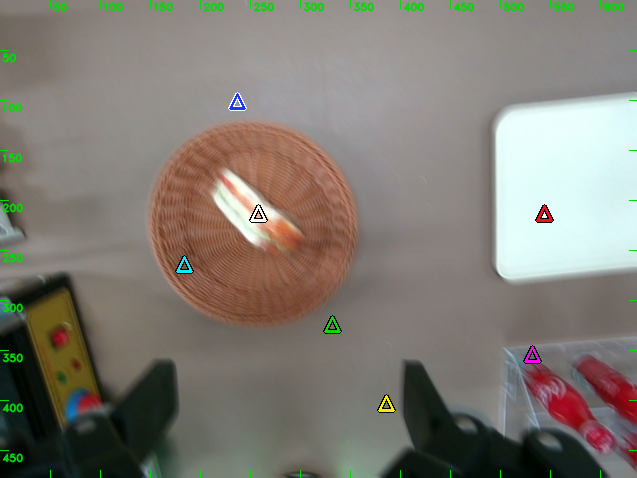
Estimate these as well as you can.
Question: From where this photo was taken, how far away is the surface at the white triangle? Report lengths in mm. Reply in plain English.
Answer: Somewhere near 481 mm.

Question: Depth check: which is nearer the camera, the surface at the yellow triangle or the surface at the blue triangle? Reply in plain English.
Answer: The surface at the blue triangle.

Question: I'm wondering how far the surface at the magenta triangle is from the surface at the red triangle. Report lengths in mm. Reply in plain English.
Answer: It comes to 239 mm.

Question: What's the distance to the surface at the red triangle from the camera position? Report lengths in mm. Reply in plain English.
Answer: Roughly 596 mm.

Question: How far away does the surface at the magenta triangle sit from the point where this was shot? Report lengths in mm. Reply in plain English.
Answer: It's roughly 649 mm from the lens.

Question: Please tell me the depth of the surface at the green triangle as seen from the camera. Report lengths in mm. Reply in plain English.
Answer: Close to 634 mm.

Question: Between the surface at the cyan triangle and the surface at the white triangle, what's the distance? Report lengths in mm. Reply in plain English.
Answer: Straight line: 178 mm.

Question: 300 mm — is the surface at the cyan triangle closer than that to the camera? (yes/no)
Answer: No.

